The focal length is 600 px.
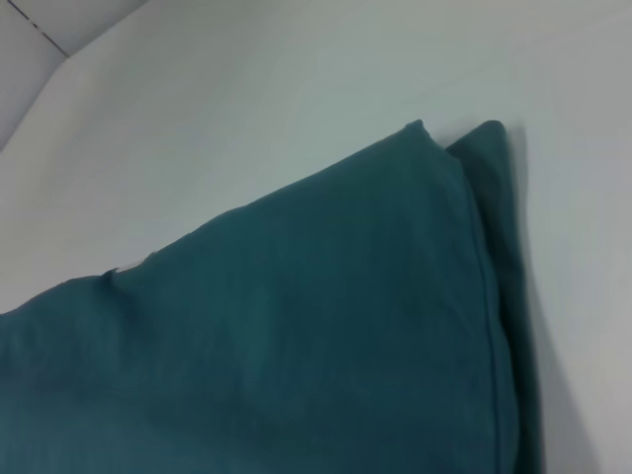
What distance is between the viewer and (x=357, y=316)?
0.303 m

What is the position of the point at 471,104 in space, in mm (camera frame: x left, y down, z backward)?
(-89, -81, -357)

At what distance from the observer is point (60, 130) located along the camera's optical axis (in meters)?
0.867

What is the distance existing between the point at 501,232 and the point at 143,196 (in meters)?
0.373

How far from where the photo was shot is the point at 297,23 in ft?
1.946

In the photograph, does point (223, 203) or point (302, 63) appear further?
point (302, 63)

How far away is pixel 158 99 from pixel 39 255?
0.726 feet

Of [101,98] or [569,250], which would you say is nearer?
[569,250]

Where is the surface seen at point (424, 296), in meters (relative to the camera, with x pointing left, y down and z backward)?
(-0.049, 0.027, -0.285)

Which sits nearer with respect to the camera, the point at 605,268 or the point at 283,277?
the point at 605,268

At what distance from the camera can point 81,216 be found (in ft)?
2.031

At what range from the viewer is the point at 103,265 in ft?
1.697

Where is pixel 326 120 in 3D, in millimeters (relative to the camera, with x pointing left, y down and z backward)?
(-3, -88, -445)

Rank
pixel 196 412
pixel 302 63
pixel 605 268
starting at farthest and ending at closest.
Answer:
pixel 302 63 > pixel 196 412 > pixel 605 268

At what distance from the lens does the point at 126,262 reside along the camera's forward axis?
0.496 metres

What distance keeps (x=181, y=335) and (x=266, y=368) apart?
0.090 meters

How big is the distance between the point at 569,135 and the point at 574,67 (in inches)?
2.02

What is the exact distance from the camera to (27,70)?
3.599ft

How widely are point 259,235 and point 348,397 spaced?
15.5cm

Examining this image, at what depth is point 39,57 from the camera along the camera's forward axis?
1.125m

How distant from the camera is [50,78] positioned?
1.135 m

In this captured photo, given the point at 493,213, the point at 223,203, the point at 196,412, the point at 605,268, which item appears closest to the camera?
the point at 605,268

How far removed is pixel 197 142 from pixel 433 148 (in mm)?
286
